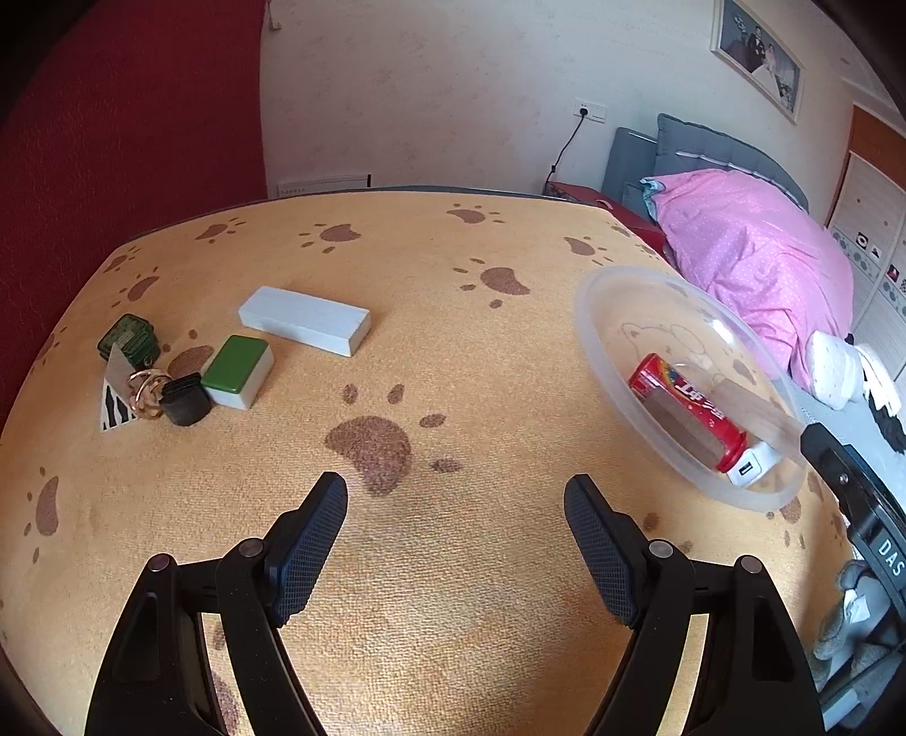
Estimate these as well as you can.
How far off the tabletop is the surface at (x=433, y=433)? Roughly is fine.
around 0 centimeters
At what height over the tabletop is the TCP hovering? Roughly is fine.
around 3 centimeters
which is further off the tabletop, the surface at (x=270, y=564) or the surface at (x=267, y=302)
the surface at (x=270, y=564)
